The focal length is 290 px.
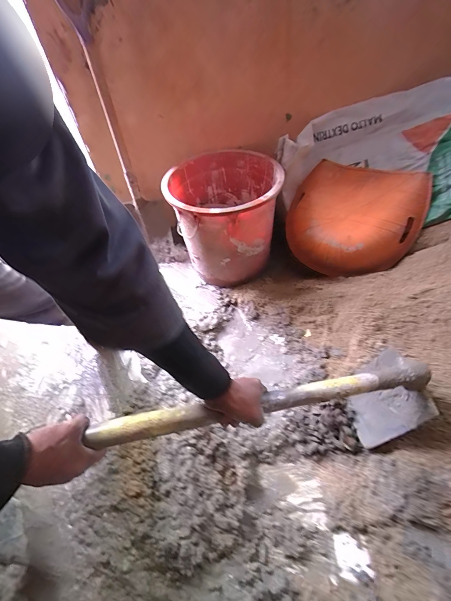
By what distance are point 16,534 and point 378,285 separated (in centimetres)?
107.1

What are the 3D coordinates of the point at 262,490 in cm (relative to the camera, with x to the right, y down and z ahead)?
(9.6, 48.8, 74.0)

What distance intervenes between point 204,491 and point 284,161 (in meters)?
1.032

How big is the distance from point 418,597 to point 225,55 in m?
1.473

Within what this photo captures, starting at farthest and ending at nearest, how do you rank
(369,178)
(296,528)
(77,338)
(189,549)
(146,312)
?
(77,338), (369,178), (296,528), (189,549), (146,312)

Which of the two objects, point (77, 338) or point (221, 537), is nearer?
point (221, 537)

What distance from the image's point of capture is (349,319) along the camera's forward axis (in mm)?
886

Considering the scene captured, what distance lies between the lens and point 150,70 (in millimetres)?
931

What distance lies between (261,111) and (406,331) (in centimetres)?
86.6

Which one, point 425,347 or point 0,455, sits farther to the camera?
point 425,347

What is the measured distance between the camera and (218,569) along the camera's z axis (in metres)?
0.616

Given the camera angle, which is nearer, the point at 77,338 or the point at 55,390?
the point at 55,390

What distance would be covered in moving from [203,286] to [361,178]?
2.250ft

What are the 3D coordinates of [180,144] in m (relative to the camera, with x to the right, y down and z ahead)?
(-0.168, -0.586, 1.085)

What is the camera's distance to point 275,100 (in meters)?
0.978

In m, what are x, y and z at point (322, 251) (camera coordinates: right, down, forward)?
(0.355, -0.181, 1.057)

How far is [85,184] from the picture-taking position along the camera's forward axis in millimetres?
224

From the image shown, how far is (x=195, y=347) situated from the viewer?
431 mm

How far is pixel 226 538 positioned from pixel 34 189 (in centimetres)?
76.7

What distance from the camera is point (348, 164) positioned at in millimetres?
1041

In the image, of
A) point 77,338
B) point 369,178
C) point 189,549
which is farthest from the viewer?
point 77,338

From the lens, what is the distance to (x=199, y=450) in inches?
29.39

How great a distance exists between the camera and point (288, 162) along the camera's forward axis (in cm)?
99.3
